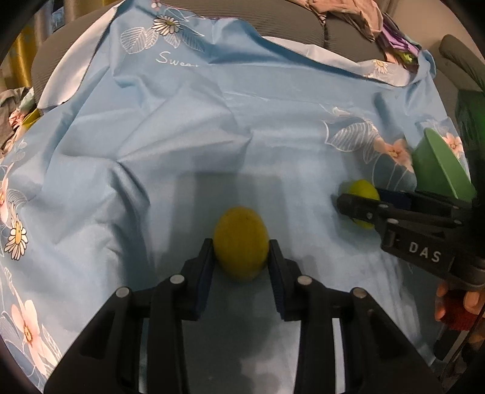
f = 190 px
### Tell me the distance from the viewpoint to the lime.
~5.4 inches.

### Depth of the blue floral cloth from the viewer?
~5.2 inches.

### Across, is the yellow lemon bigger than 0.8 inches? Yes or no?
Yes.

